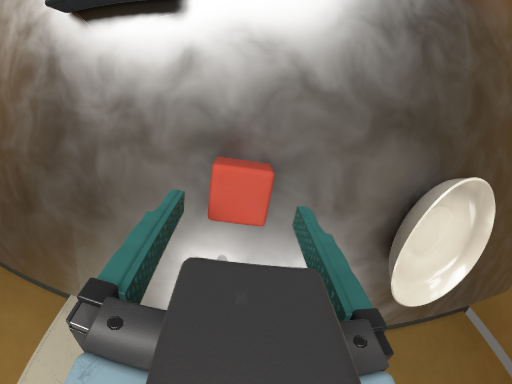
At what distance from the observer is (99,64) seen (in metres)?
0.163

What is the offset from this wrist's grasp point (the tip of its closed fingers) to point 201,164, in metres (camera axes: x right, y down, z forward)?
(-0.037, -0.037, 0.038)

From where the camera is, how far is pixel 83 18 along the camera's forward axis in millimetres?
142

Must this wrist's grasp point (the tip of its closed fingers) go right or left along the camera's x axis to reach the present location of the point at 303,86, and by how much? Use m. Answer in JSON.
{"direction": "right", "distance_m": 0.052}

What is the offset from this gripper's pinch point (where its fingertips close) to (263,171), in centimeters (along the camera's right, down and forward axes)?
(1.7, -2.8, 1.4)

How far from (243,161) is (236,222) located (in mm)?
52

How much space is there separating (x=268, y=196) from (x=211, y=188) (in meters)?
0.046

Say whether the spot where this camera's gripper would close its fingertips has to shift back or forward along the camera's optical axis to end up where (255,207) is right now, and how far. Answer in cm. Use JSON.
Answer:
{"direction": "forward", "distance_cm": 2.3}

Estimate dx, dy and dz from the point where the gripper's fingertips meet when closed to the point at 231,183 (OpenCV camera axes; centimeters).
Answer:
(-0.8, -1.9, 1.4)

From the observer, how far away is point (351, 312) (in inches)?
3.04

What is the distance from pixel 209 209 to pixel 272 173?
59 mm

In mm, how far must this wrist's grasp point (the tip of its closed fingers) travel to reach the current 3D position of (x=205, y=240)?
87

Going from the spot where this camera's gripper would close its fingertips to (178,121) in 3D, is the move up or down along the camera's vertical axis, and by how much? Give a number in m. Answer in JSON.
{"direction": "up", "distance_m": 0.073}

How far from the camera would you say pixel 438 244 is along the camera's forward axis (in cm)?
25.2

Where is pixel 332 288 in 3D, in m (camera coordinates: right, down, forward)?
(0.033, 0.042, 0.092)

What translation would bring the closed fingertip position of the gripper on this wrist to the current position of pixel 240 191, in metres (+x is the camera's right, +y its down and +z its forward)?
(-0.001, -0.013, 0.017)

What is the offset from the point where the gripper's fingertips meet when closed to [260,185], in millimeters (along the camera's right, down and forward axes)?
(15, -17, 16)

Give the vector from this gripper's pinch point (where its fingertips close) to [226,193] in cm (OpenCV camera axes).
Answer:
(-1.2, -1.1, 1.7)

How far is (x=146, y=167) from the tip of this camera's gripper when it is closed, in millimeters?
104

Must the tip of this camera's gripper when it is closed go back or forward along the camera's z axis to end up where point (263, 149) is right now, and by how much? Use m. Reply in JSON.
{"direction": "forward", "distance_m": 0.036}
